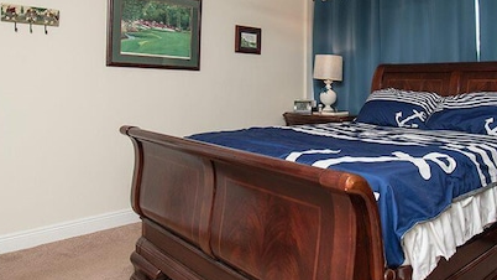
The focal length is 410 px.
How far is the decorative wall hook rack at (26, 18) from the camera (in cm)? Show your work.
Endpoints: (0, 16), (59, 22)
Real span ≈ 41.8 cm
Span in the image = sqrt((59 - 0)^2 + (22 - 16)^2) = 59 px
Depth = focal length * real span / span in the image = 410 * 41.8 / 59 = 290.5 cm
